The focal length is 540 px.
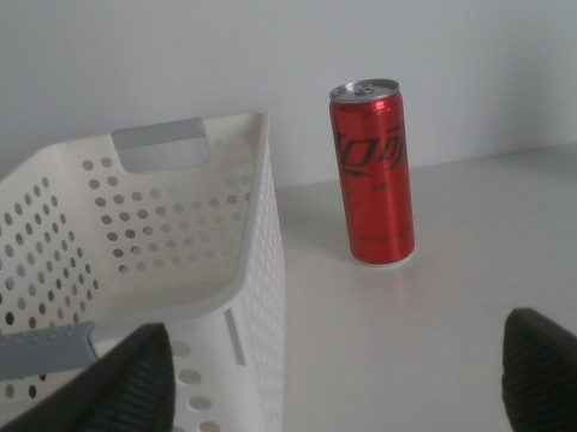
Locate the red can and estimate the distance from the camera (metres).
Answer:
[370,172], 0.404 metres

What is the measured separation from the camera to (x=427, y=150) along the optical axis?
623 millimetres

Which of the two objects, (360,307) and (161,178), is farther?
(161,178)

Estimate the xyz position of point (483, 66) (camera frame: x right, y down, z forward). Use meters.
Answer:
(0.209, -0.161, 0.571)

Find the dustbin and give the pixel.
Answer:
(256, 251)

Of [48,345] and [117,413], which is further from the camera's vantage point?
[48,345]

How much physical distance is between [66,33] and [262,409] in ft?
1.545

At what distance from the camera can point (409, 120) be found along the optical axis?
1.991 ft

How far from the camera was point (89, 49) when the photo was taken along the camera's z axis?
58.6 centimetres

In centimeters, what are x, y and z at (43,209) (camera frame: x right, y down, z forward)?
(-17.8, -0.5, 41.5)

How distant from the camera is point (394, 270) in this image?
1.468 ft

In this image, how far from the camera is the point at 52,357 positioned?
22.1 centimetres

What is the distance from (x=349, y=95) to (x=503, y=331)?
196 millimetres

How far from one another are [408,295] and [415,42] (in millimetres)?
290

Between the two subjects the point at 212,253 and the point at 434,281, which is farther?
the point at 212,253

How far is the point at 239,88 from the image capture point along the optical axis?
0.601 metres

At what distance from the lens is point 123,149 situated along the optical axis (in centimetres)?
46.2

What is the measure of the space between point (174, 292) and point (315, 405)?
0.202 metres

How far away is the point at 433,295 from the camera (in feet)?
1.329
